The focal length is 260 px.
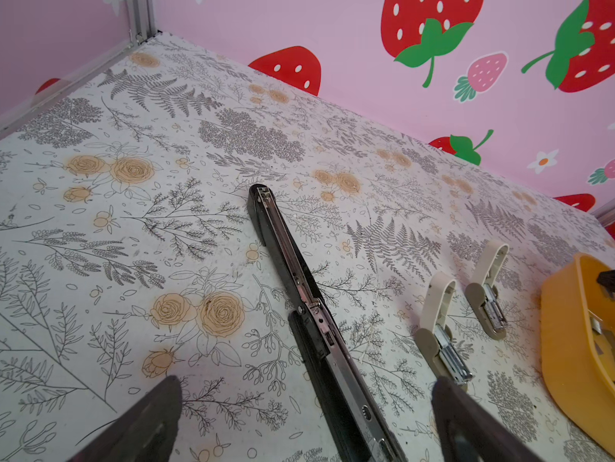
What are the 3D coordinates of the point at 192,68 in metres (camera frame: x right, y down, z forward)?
(-0.196, -0.257, 0.451)

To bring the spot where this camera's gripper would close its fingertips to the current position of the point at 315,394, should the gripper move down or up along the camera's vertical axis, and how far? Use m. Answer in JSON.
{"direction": "down", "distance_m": 0.073}

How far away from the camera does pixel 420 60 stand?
52.9cm

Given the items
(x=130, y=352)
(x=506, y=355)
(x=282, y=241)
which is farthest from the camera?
(x=506, y=355)

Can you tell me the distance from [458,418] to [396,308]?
0.742 feet

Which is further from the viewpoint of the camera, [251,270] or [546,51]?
[546,51]

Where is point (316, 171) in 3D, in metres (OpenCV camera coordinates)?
(0.014, -0.083, 0.395)

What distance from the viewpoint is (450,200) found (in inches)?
18.99

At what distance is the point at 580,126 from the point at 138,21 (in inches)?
36.99

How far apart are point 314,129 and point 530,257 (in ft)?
1.441

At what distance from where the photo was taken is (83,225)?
23.2 cm

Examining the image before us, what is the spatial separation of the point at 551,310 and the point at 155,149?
54.6 centimetres

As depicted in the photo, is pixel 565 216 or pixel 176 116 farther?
pixel 565 216

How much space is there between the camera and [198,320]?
8.48 inches

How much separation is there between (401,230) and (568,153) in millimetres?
576

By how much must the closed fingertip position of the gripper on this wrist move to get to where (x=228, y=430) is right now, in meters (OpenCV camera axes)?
(-0.056, 0.078, 0.086)

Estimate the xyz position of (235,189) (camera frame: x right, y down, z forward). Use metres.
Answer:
(-0.089, -0.046, 0.318)

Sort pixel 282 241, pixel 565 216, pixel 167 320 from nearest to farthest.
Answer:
pixel 167 320 → pixel 282 241 → pixel 565 216

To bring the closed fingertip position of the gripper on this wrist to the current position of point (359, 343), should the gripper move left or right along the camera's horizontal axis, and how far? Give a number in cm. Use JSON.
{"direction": "right", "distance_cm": 5.1}

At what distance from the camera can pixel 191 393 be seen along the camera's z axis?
184 mm

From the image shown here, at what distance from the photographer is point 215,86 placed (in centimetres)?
44.3

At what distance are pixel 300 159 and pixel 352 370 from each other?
0.290 metres

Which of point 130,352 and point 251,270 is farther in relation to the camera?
point 251,270

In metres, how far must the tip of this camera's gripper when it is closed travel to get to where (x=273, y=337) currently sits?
0.142

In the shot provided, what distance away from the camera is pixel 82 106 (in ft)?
1.038

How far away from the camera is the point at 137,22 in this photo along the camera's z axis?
49.7cm

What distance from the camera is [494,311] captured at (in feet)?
1.031
